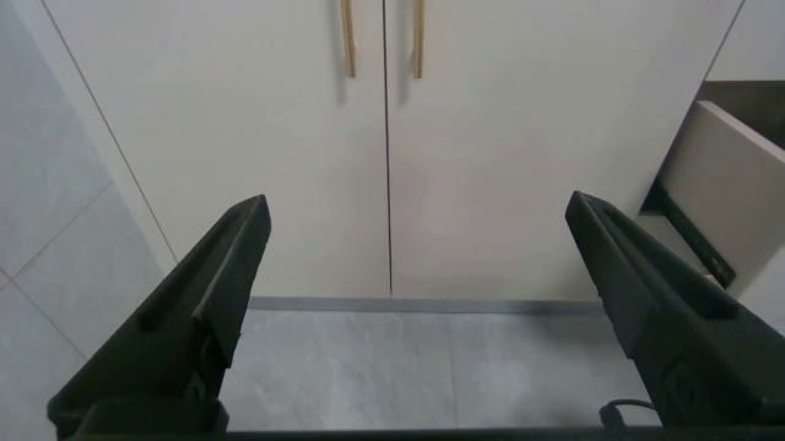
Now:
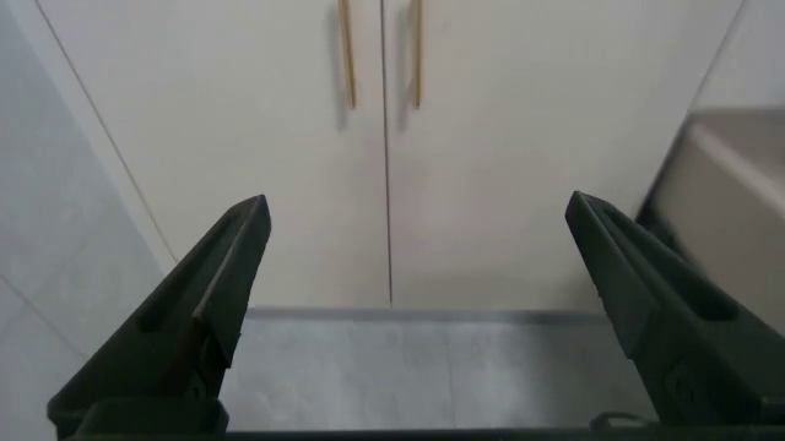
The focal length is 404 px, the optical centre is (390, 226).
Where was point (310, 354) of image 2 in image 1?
[308, 345]
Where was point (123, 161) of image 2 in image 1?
[114, 139]
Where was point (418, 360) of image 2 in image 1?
[419, 351]
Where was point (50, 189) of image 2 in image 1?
[36, 165]
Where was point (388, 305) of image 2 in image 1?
[388, 294]
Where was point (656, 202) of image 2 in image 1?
[667, 180]
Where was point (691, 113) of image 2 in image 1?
[703, 88]
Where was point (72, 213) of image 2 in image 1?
[60, 192]
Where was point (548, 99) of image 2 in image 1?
[555, 73]
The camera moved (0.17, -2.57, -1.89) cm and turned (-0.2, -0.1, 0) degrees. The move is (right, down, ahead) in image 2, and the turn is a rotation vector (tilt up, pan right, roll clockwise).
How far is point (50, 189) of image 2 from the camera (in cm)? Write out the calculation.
Same point in image 1: (36, 165)
Lens distortion: small
Corrected for the turn = (36, 165) rotated by (0.2, 0.1, 0) degrees = (37, 164)
Disparity in y = 164 - 189 = -25 px
Pixels from centre = 164 - 226 = -62 px
Depth = (focal length × move down - pixels from centre × move ahead) / disparity = (404 × (-2.57) - (-62) × (-1.89)) / (-25) = (-1038.28 - 117.18) / (-25) = -1155.46 / (-25) = 46.2 cm
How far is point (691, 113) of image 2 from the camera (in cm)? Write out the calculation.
Same point in image 1: (703, 88)
Lens distortion: small
Corrected for the turn = (703, 88) rotated by (0.2, 0.1, 0) degrees = (705, 86)
Disparity in y = 86 - 113 = -27 px
Pixels from centre = 86 - 226 = -140 px
Depth = (focal length × move down - pixels from centre × move ahead) / disparity = (404 × (-2.57) - (-140) × (-1.89)) / (-27) = (-1038.28 - 264.6) / (-27) = -1302.88 / (-27) = 48.3 cm
